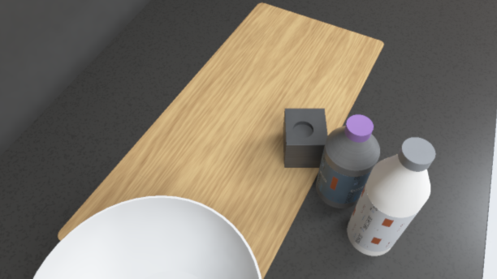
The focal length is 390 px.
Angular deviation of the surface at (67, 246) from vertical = 5°
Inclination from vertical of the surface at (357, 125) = 90°
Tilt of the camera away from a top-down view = 35°
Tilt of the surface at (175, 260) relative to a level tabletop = 50°
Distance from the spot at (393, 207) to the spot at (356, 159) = 8 centimeters
